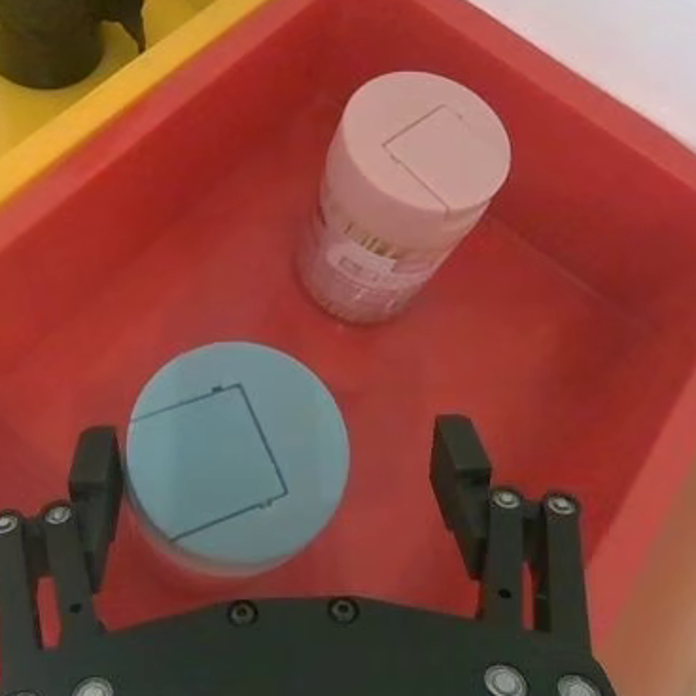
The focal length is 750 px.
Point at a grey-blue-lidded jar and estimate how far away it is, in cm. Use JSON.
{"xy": [239, 462], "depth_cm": 16.4}
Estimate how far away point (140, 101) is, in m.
0.218
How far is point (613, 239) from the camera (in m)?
0.262
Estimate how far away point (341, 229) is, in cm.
22.2
